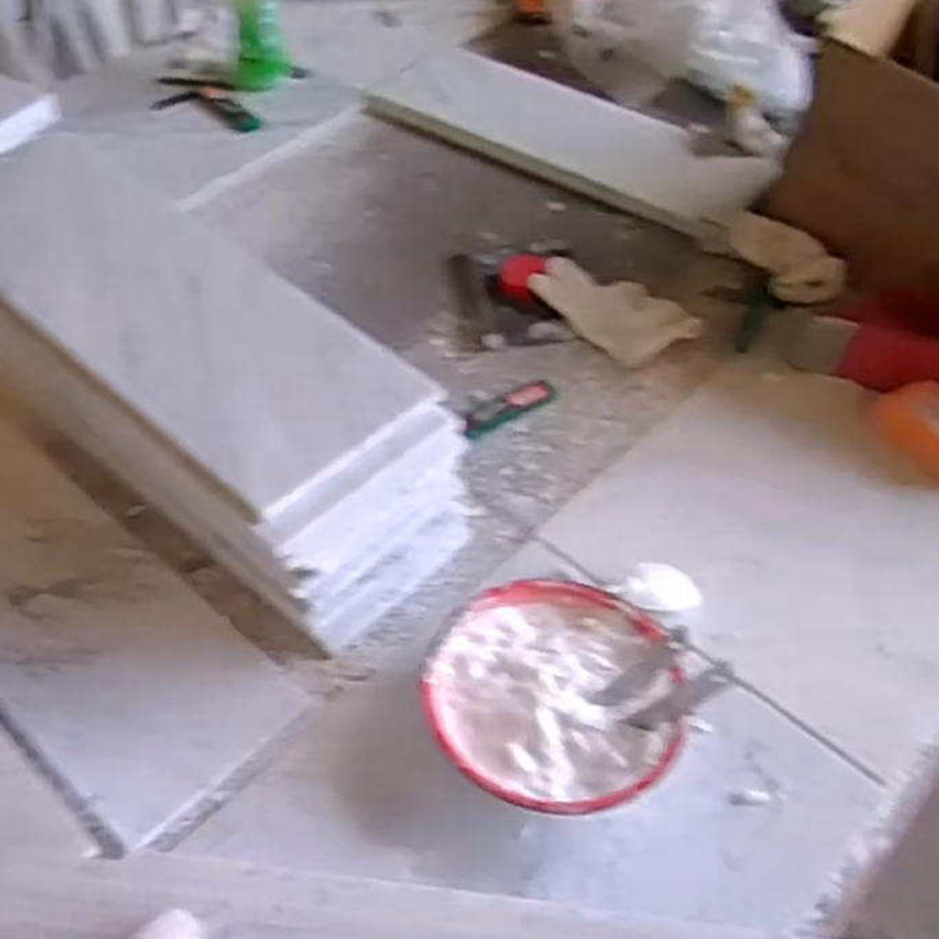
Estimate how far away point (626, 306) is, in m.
0.927
